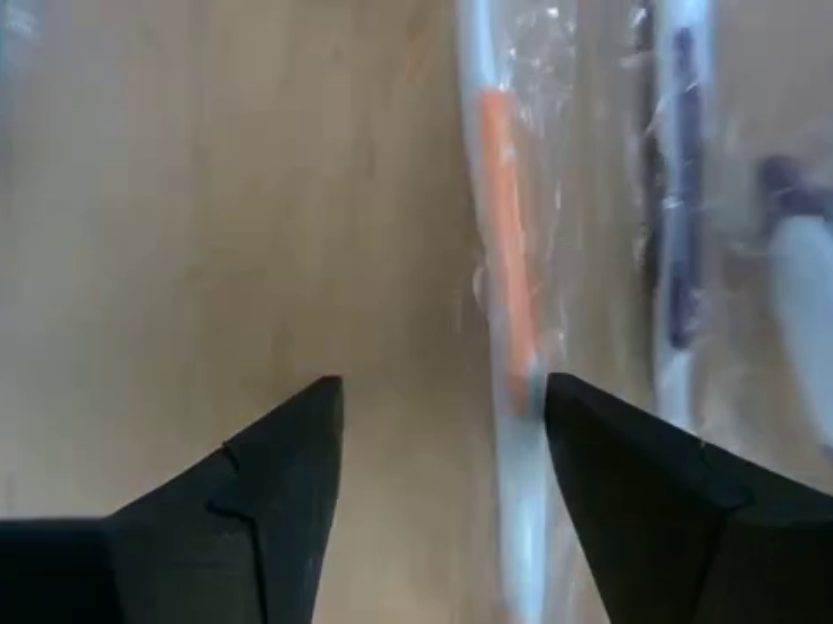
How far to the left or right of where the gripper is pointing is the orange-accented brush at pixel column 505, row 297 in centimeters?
right 0.9
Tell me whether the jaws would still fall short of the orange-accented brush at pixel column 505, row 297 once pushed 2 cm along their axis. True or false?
False
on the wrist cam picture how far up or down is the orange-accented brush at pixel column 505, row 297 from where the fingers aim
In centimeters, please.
up 1.9
